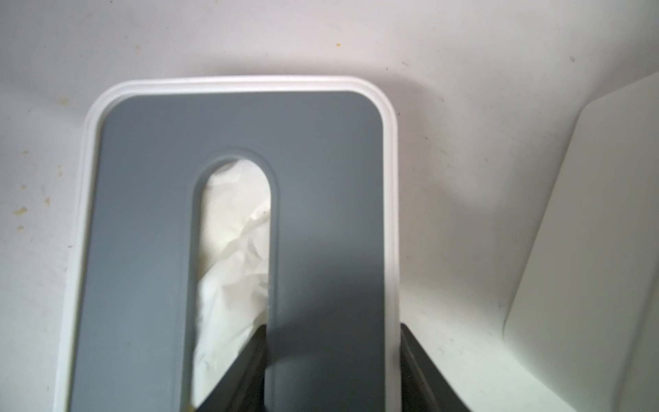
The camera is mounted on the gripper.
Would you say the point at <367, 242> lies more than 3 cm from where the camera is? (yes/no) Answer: Yes
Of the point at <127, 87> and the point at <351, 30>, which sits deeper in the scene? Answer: point at <351, 30>
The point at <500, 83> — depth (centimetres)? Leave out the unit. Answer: 16.0
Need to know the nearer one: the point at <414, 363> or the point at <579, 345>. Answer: point at <414, 363>
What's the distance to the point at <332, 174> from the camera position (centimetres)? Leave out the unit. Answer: 8.7
